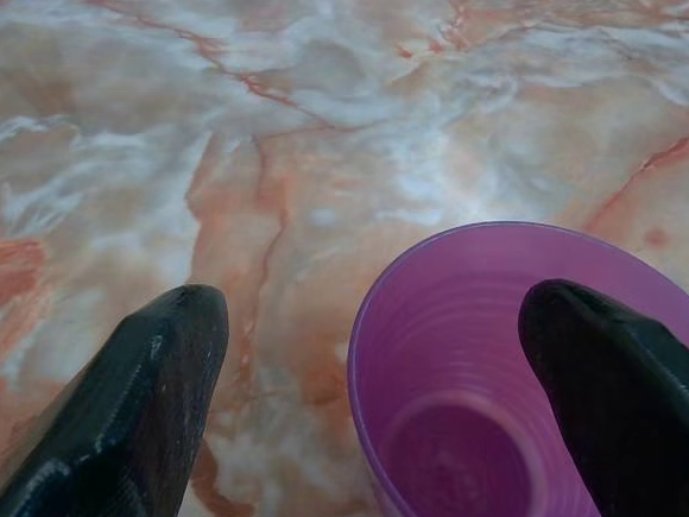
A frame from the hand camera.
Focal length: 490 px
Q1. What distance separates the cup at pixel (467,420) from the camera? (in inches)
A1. Around 6.6 in.

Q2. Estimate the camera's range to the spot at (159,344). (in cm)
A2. Around 6.9 cm.

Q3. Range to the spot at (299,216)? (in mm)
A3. Around 228 mm.

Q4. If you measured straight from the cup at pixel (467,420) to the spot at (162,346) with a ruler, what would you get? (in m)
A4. Around 0.127 m.

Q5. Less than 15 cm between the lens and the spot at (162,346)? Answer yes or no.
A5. Yes.

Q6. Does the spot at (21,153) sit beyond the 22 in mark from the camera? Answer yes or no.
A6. No.

